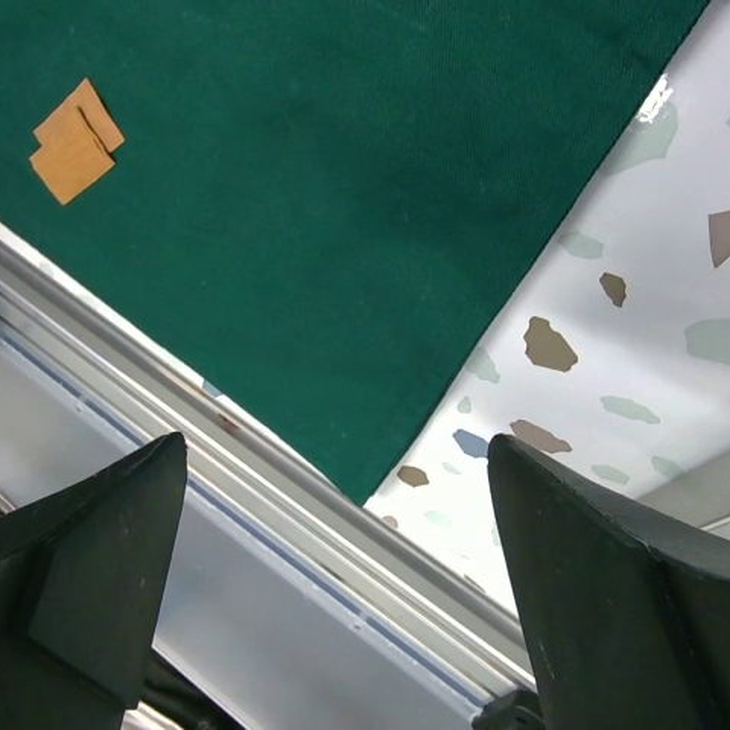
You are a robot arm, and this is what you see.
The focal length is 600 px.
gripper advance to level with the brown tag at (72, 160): 15.3 cm.
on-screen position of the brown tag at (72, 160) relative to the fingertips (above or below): Above.
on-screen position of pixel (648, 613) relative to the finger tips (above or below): Below.
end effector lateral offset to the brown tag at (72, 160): Left 11.6 cm.
